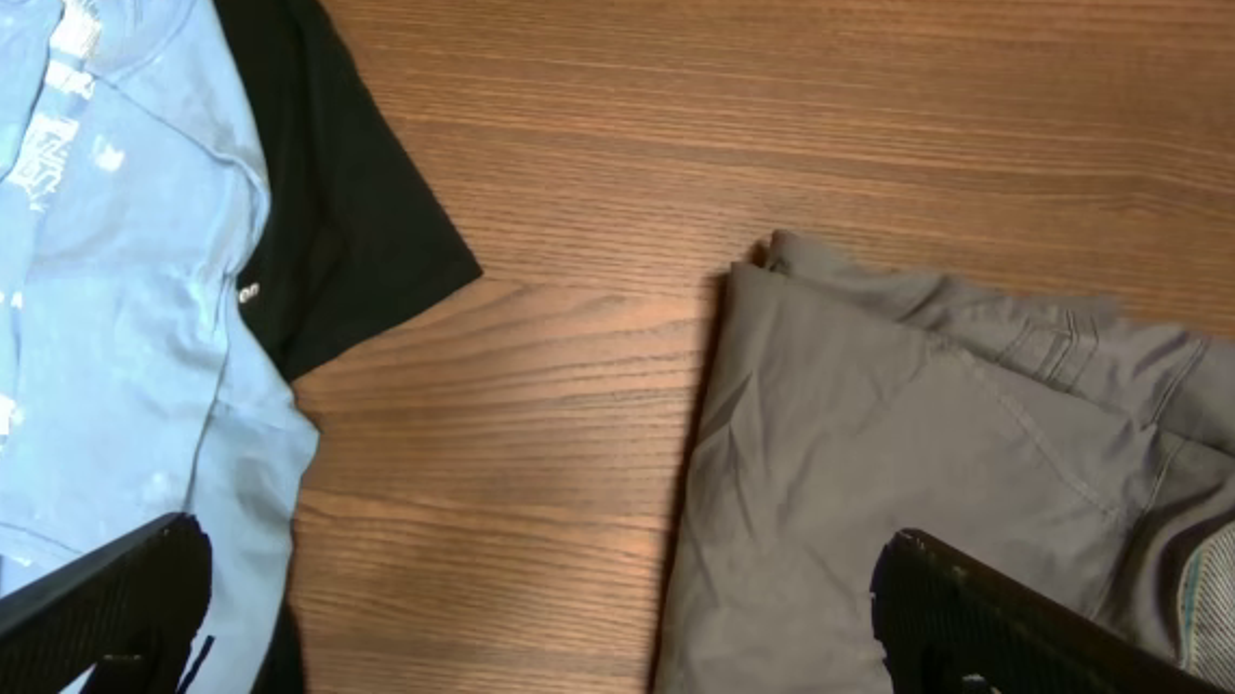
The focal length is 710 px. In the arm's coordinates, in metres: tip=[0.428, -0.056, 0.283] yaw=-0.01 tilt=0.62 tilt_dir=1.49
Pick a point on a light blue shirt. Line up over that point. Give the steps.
Light blue shirt: at (48, 305)
Where the gripper would land: (519, 452)
Error right in the picture: about -0.235 m
Error up in the picture: about 0.072 m
Picture right, in the arm's axes = (cos(yaw), sin(yaw)) = (cos(-0.01), sin(-0.01)) = (1.000, -0.010)
Picture up, in the arm's axes = (-sin(yaw), cos(yaw)) = (0.010, 1.000)
Move = error right * picture right + error up * picture up = -0.235 * (1.000, -0.010) + 0.072 * (0.010, 1.000) = (-0.234, 0.074) m
Goal = tip + move = (0.428, -0.056) + (-0.234, 0.074) = (0.194, 0.018) m
Distance to move = sqrt((-0.234)^2 + 0.074^2) = 0.245 m
Lined up to begin with (within 0.02 m)? 0.245 >= 0.02, so no
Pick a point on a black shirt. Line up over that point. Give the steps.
Black shirt: at (340, 197)
Where the gripper would land: (519, 452)
Error right in the picture: about -0.101 m
Error up in the picture: about 0.139 m
Picture right, in the arm's axes = (cos(yaw), sin(yaw)) = (cos(-0.01), sin(-0.01)) = (1.000, -0.010)
Picture up, in the arm's axes = (-sin(yaw), cos(yaw)) = (0.010, 1.000)
Move = error right * picture right + error up * picture up = -0.101 * (1.000, -0.010) + 0.139 * (0.010, 1.000) = (-0.100, 0.140) m
Goal = tip + move = (0.428, -0.056) + (-0.100, 0.140) = (0.328, 0.084) m
Distance to move = sqrt((-0.100)^2 + 0.140^2) = 0.172 m
Lined up to begin with (within 0.02 m)? 0.172 >= 0.02, so no
